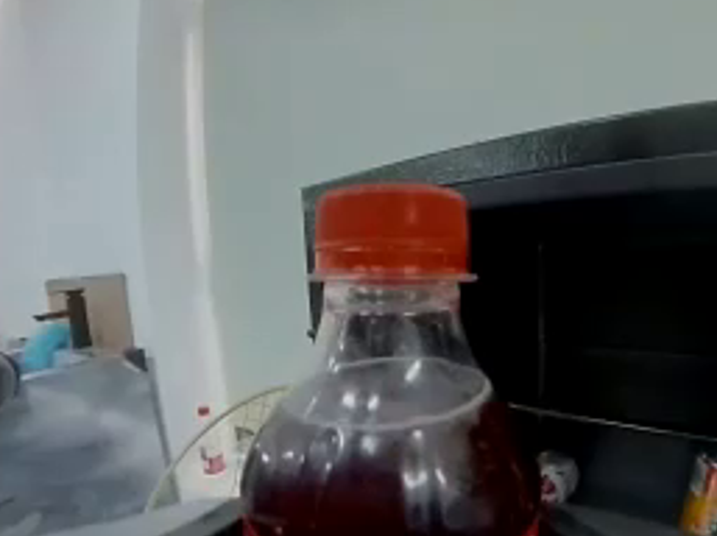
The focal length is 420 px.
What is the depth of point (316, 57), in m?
0.953
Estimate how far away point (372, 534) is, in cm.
6.0
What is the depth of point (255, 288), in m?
1.130
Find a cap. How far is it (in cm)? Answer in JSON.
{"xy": [378, 230], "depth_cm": 6.8}
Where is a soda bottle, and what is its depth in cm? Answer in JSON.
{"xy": [389, 498], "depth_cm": 6.1}
